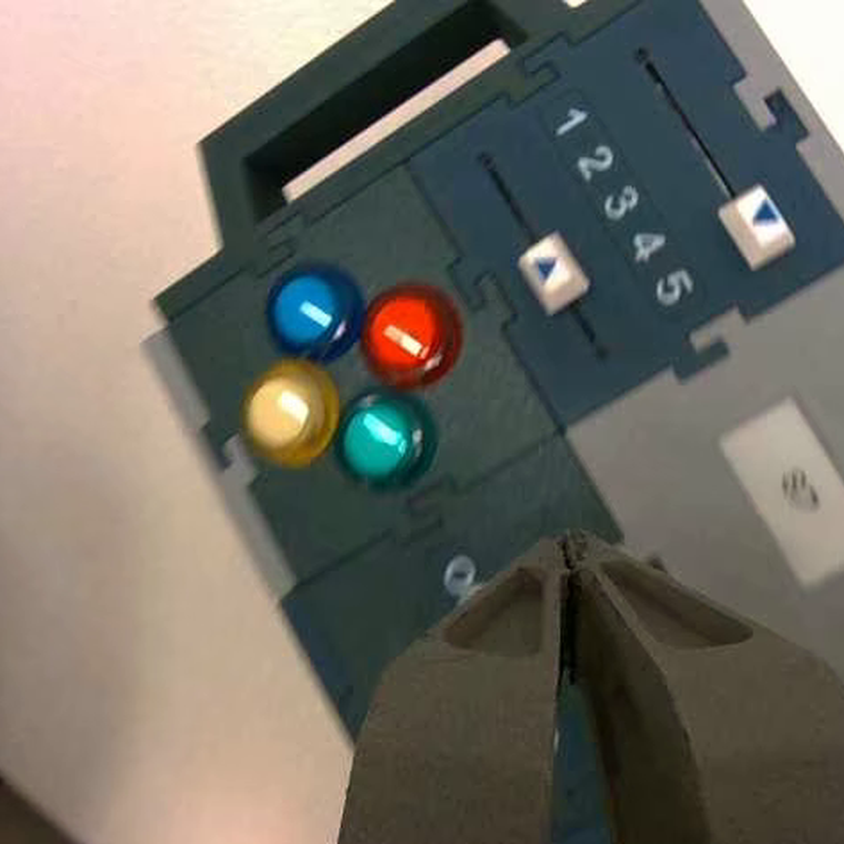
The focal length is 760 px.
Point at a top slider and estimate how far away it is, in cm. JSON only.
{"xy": [757, 225], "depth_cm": 20.6}
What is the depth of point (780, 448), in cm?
21.9
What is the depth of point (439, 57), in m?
0.257
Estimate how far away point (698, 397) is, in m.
0.223
